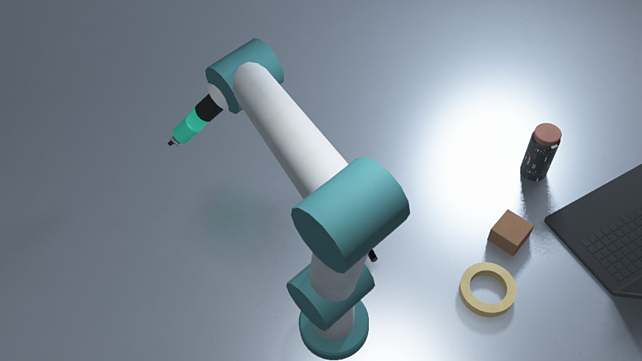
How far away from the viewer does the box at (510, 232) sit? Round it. 130 cm
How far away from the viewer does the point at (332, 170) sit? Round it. 84 cm
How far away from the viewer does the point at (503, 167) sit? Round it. 146 cm
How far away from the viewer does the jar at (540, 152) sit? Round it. 134 cm
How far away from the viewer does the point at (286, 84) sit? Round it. 165 cm
